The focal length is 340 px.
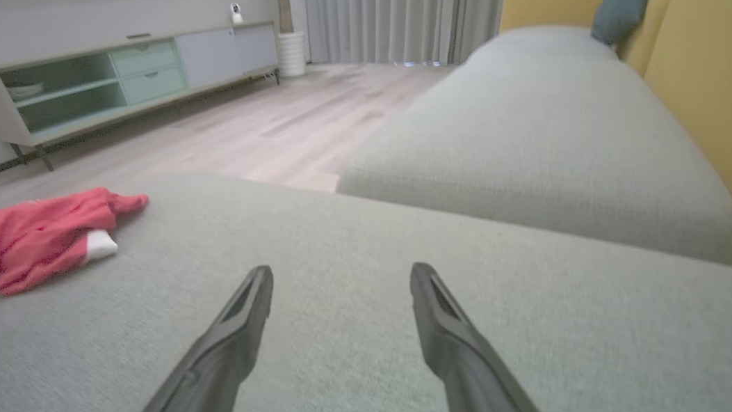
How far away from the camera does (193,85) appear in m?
2.301

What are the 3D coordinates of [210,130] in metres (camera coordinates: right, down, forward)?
(-0.921, -0.446, 2.013)

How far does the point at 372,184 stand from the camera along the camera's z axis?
0.567 m

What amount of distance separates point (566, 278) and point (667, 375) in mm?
90

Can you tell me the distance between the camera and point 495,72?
106.6 cm

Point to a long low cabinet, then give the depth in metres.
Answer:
(120,73), 1.867 metres

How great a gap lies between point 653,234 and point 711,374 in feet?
0.981

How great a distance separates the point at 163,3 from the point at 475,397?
306.4 centimetres

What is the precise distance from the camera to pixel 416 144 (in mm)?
597

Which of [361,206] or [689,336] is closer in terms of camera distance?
[689,336]

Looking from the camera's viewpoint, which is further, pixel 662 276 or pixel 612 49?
pixel 612 49

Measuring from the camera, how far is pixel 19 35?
1.656 m

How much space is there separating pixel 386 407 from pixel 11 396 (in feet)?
0.793

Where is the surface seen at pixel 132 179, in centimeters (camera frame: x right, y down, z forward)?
(-103.9, -12.4, 145.5)

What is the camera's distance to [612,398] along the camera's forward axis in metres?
0.171

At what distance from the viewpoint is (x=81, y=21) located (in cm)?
192.3

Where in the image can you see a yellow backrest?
(712,109)

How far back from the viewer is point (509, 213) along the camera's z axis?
1.599ft

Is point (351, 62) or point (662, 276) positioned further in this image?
point (351, 62)
